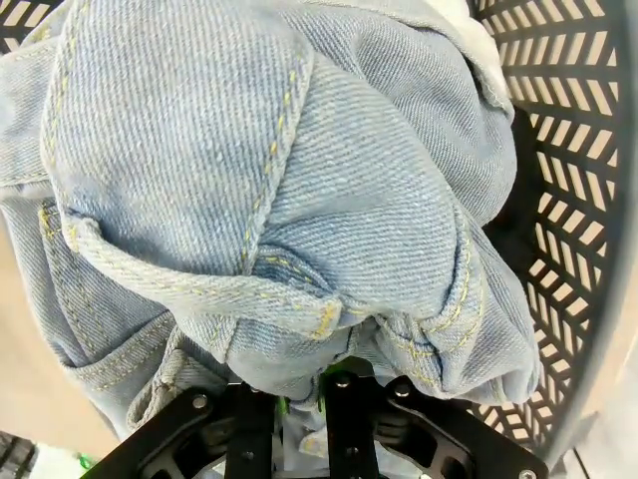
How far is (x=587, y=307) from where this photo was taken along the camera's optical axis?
12.1 cm

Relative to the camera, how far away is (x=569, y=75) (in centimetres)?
10.7

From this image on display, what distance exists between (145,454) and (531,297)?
0.622 ft

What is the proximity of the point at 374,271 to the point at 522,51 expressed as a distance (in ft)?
0.480

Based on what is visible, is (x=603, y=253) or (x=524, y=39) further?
(x=524, y=39)

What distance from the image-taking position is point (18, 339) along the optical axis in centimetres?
29.1

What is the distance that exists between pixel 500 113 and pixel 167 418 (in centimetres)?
15.4

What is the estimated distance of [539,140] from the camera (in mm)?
143

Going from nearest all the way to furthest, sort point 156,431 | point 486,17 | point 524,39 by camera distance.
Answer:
point 156,431, point 524,39, point 486,17

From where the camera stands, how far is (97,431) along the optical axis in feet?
1.137

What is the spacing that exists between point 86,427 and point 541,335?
1.574 ft

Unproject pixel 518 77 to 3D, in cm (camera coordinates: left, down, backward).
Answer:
(-10.0, -8.5, -14.7)

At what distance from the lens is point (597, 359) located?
0.381 feet

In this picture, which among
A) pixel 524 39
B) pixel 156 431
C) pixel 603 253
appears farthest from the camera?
pixel 524 39

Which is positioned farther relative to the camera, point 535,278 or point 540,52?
point 535,278

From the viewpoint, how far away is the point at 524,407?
0.597 feet

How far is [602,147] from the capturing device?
99 mm

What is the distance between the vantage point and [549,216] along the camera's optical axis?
14.7 cm

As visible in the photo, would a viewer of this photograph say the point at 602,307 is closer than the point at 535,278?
Yes

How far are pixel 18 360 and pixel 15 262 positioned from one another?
0.498ft

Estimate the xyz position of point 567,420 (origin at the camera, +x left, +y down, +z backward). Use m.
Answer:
(-0.124, 0.086, -0.135)

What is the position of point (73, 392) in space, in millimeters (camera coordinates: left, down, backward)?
(274, 161, -316)

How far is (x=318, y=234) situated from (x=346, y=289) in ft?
0.041
